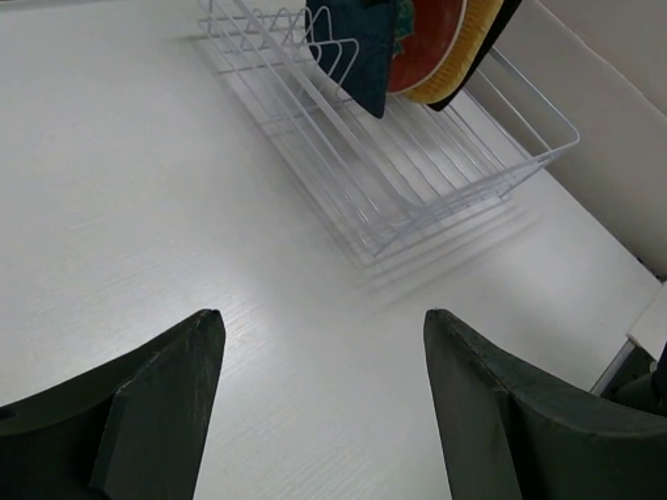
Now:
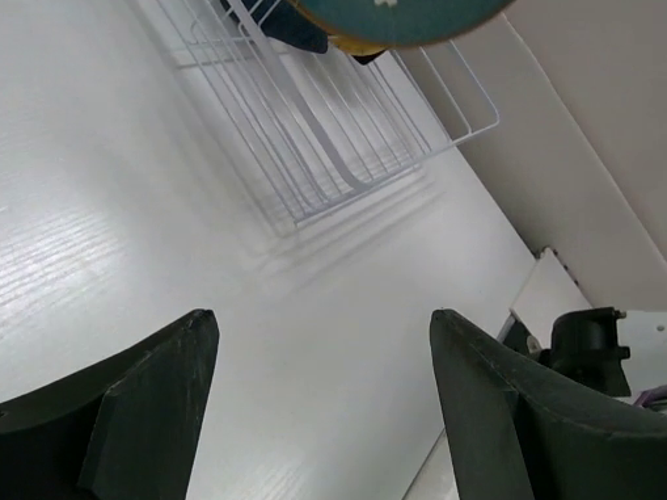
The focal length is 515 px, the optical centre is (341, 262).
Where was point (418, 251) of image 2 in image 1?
[509, 277]
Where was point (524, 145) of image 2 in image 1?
[626, 162]
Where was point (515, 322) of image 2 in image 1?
[635, 347]
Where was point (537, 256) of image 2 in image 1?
[663, 279]
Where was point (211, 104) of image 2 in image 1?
[294, 162]
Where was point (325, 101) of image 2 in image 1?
[403, 149]
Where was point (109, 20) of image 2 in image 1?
[210, 109]
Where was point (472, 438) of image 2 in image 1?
on the gripper
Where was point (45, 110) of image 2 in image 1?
[158, 181]
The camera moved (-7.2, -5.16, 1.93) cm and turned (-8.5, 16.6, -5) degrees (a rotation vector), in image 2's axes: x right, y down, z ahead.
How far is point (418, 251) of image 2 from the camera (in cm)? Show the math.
Match in image 1: (509, 277)
Lens distortion: small
Corrected for the turn = (509, 277) rotated by (8.5, -16.6, 5) degrees = (356, 209)
Disparity in x = 356 - 418 = -62 px
Pixels from centre = 356 - 341 = 15 px
Depth = (focal length * move right - pixels from centre * move ahead) / disparity = (515 * (-7.2) - 15 * 1.93) / (-62) = (-3708 - 28.95) / (-62) = -3736.95 / (-62) = 60.3 cm
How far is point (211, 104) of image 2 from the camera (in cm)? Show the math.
Match in image 1: (294, 162)
Lens distortion: small
Corrected for the turn = (294, 162) rotated by (8.5, -16.6, 5) degrees = (143, 58)
Disparity in x = 143 - 211 = -68 px
Pixels from centre = 143 - 341 = -198 px
Depth = (focal length * move right - pixels from centre * move ahead) / disparity = (515 * (-7.2) - (-198) * 1.93) / (-68) = (-3708 - (-382.14)) / (-68) = -3325.86 / (-68) = 48.9 cm
